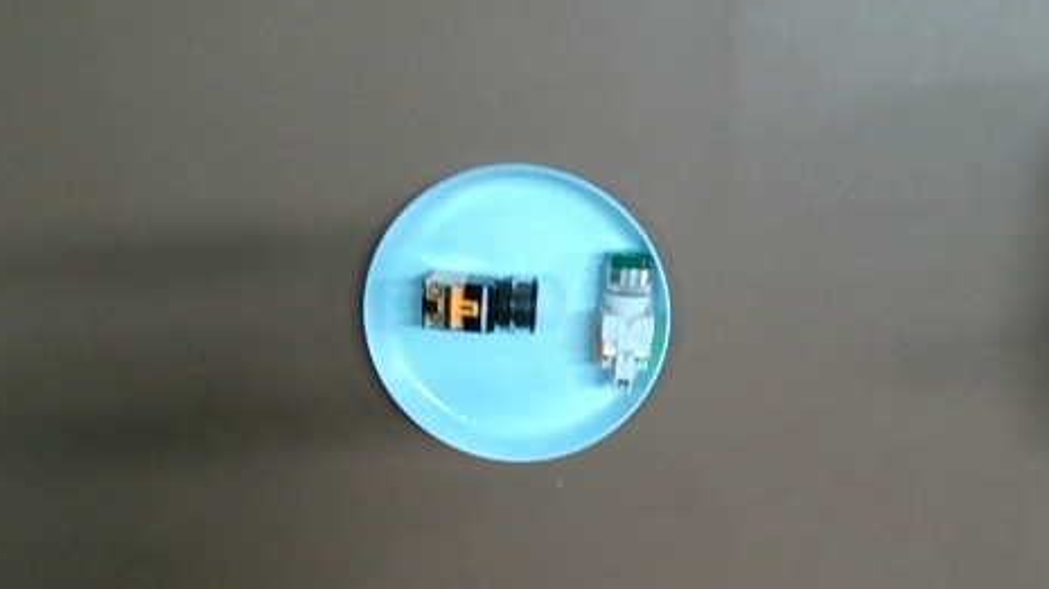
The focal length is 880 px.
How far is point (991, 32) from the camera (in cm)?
49.8
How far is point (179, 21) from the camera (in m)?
0.495
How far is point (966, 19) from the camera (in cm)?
49.5
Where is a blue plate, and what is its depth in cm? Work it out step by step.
Location: (517, 398)
Edges: (364, 313), (668, 313)
Apparent size = 668 - 364 = 304 px
Real size ≈ 18.7 cm
Distance from the camera = focal length × real size / apparent size = 880 × 18.7 / 304 = 54.1 cm
